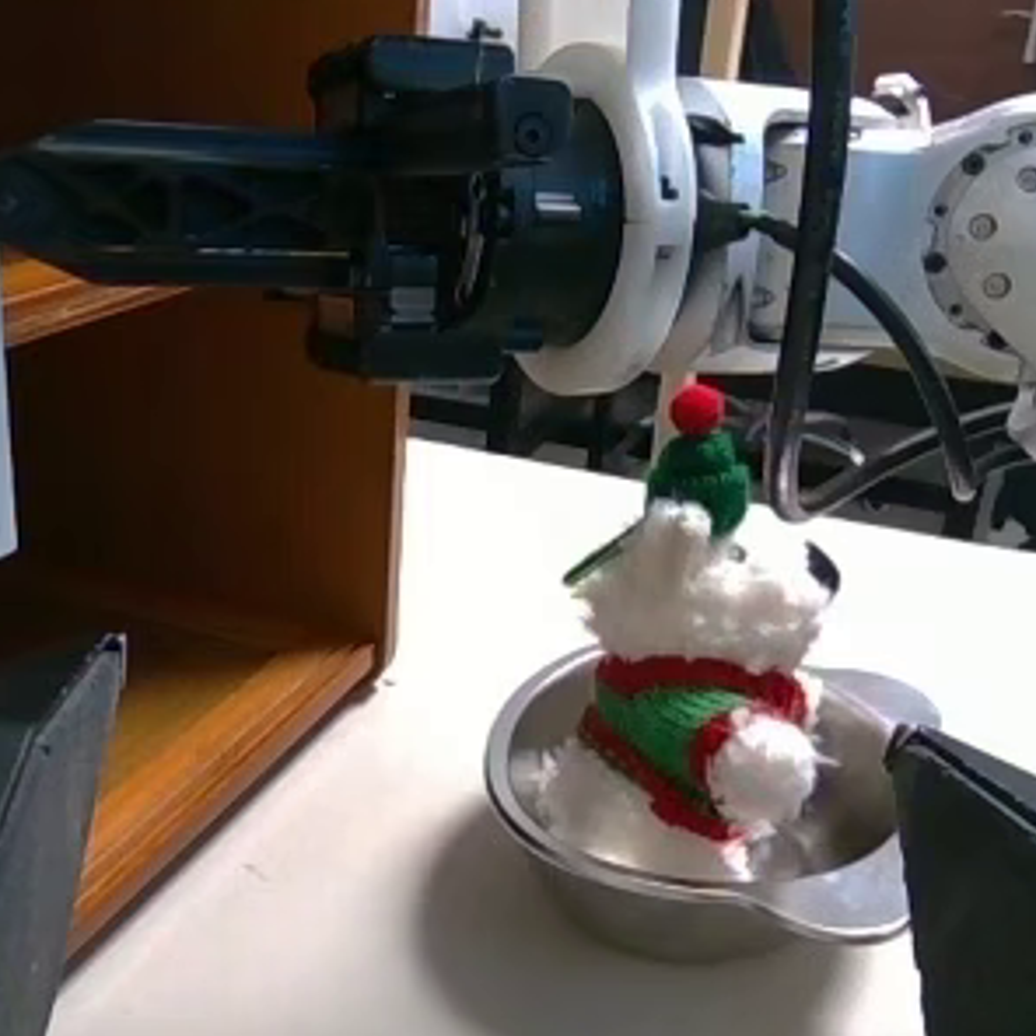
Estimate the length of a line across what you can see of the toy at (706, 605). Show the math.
True size ~ 11.0 cm
Edge pixels: (658, 872), (734, 455)
Apparent size = sqrt((734 - 658)**2 + (872 - 455)**2) = 424 px
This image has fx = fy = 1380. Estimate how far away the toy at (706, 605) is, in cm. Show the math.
Depth = focal length * true size / apparent size = 1380 * 11.0 / 424 = 35.8 cm
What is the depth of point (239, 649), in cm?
47.0
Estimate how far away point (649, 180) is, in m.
0.251
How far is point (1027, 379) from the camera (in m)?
0.283
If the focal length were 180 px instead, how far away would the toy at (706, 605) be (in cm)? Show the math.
Depth = focal length * true size / apparent size = 180 * 11.0 / 424 = 4.7 cm
